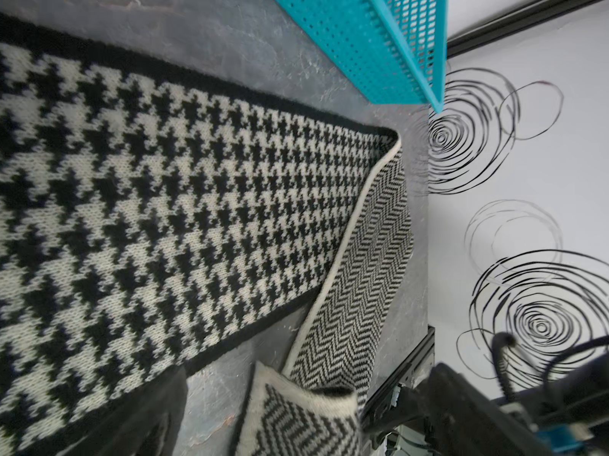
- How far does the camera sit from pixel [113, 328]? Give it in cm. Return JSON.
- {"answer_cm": 16.8}
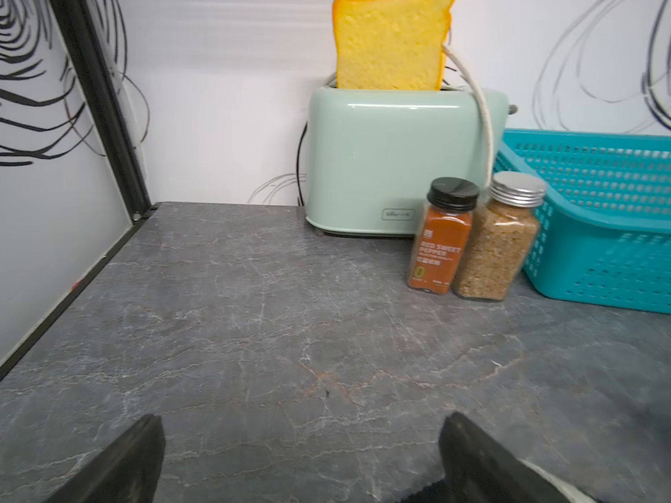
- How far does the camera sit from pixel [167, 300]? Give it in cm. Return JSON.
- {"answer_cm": 28.8}
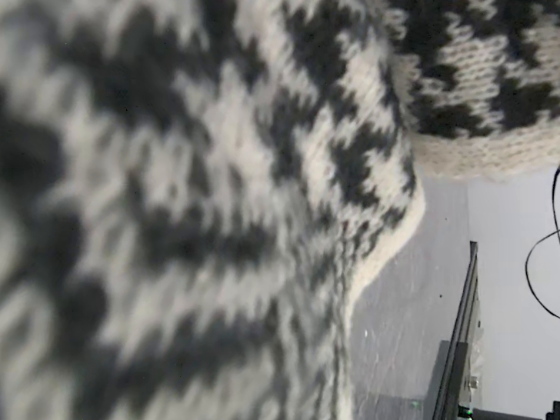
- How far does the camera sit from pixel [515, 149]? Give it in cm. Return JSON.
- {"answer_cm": 11.6}
